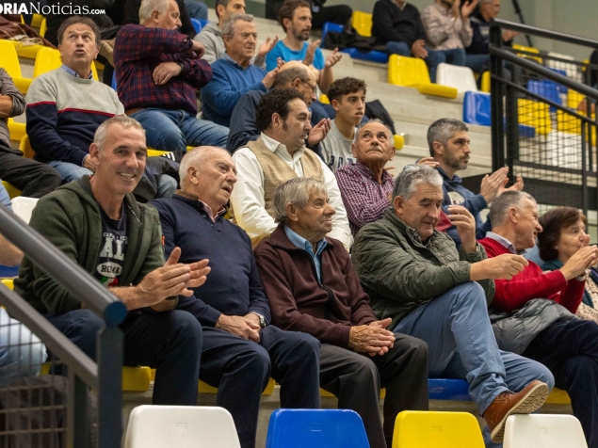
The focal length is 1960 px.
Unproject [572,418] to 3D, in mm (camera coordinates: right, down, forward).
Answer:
(924, 658, 6617)

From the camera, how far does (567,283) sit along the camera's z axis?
8442 millimetres

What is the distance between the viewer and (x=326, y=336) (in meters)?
6.97

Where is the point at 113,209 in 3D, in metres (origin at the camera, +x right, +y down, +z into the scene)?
(-0.58, -0.05, 6.16)

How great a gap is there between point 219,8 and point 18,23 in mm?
1445

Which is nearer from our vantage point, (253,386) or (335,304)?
(253,386)

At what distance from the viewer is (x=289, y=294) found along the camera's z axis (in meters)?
7.14

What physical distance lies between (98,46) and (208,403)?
11.5ft

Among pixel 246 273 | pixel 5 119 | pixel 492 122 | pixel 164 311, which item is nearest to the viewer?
pixel 164 311

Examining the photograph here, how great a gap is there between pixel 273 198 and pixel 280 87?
2.58m

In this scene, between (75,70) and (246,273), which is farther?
(75,70)

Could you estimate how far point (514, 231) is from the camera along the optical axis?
8.80m

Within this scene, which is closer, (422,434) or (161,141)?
(422,434)

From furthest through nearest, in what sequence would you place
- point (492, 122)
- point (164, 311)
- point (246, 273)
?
point (492, 122), point (246, 273), point (164, 311)

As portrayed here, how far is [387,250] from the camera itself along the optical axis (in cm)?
765

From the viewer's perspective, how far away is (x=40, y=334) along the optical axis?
12.8ft

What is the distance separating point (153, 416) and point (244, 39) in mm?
6204

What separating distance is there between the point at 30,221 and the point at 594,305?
3.79m

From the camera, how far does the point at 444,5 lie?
16.9 metres

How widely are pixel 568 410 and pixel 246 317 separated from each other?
7.47ft

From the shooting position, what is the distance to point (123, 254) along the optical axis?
612cm

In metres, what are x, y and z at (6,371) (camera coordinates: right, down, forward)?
(-0.64, 0.32, 4.31)

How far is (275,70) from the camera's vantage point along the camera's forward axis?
10.3 metres
